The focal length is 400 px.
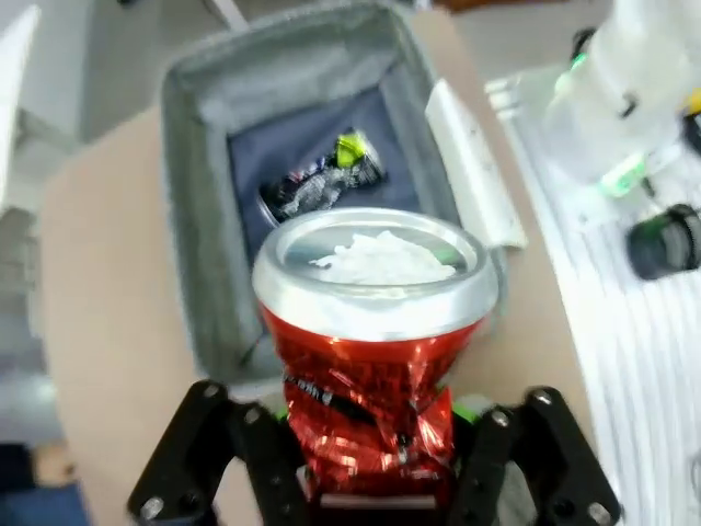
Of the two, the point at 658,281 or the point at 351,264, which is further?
the point at 658,281

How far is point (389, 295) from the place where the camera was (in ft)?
0.296

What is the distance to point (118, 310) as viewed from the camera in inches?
15.52

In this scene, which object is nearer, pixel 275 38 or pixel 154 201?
pixel 275 38

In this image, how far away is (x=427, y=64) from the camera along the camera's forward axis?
27.4 centimetres

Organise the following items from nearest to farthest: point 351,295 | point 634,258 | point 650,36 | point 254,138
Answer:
1. point 351,295
2. point 650,36
3. point 254,138
4. point 634,258

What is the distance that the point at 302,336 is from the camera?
9.5cm

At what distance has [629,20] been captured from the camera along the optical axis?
236 mm

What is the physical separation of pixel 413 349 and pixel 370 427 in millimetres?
26

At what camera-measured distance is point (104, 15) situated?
1.731 metres

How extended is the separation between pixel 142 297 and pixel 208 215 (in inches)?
5.27

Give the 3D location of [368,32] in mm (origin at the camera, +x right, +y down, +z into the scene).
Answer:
(17, -222, 328)

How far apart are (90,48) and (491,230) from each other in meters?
2.480

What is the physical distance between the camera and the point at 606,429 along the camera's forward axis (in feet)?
1.333

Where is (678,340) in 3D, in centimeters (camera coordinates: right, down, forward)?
(44.7, 9.7, 40.2)

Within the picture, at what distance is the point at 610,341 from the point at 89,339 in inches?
25.36

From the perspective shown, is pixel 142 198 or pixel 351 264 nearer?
pixel 351 264

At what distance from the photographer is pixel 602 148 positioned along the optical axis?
37.4 centimetres

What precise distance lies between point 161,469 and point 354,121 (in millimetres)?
350

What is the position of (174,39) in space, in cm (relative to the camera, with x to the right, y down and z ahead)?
(-83.0, -108.1, 153.4)

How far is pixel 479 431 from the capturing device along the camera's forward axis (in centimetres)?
9.9

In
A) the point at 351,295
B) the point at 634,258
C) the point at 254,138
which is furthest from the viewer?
the point at 634,258

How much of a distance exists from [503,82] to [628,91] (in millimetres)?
227
